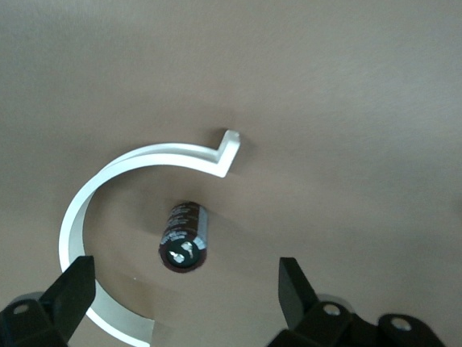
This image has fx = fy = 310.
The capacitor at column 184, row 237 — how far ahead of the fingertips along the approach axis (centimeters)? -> 2.2
